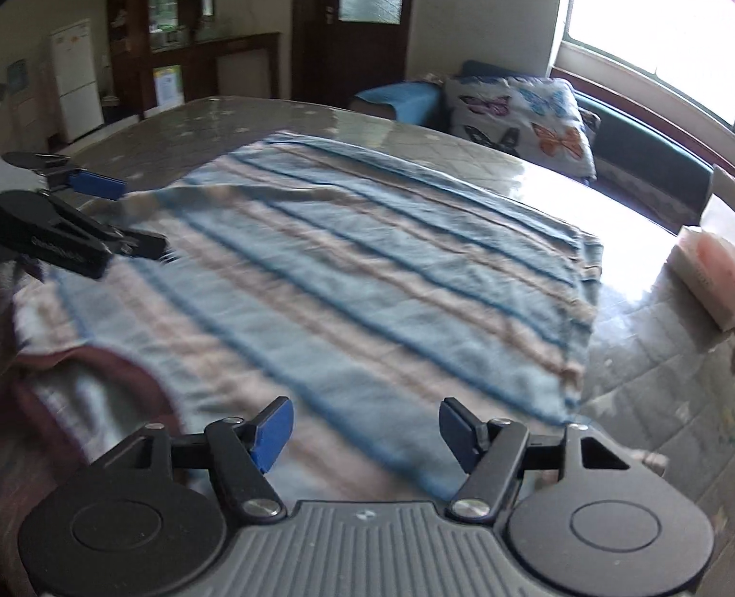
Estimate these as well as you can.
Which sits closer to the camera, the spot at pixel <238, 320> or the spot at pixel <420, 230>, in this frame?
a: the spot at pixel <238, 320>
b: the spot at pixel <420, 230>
a
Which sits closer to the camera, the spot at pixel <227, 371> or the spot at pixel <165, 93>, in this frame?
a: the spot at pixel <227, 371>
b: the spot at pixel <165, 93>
a
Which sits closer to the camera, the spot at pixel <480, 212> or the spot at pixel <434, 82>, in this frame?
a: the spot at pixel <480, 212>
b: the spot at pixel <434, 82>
a
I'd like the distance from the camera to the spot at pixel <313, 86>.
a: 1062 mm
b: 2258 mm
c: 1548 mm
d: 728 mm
b
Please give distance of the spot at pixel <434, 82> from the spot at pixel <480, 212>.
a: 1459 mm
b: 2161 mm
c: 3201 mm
a
